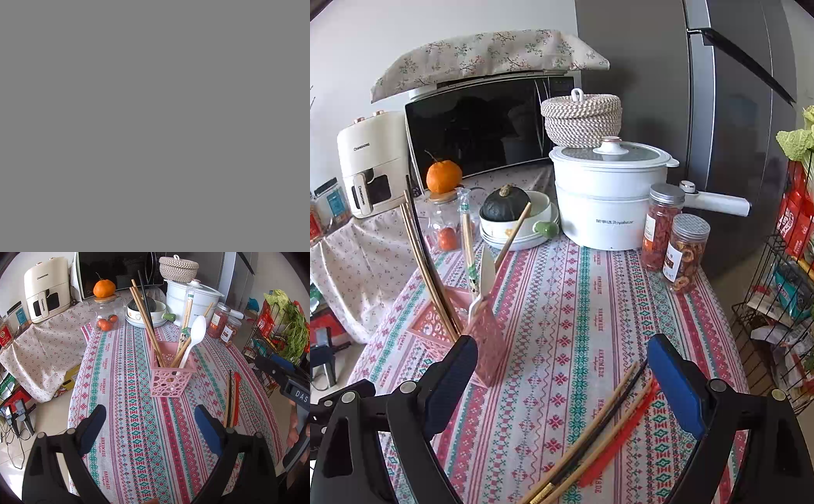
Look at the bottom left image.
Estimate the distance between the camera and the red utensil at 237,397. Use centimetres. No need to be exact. Approx. 26cm.
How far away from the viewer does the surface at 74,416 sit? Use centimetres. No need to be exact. Approx. 22cm.
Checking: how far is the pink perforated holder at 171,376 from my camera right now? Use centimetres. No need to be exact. Approx. 20cm.
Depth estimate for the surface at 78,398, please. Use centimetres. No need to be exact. Approx. 25cm.
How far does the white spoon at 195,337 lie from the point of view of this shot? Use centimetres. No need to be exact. Approx. 19cm.
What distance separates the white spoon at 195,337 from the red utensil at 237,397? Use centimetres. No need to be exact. Approx. 21cm.
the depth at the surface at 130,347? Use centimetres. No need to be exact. Approx. 36cm.
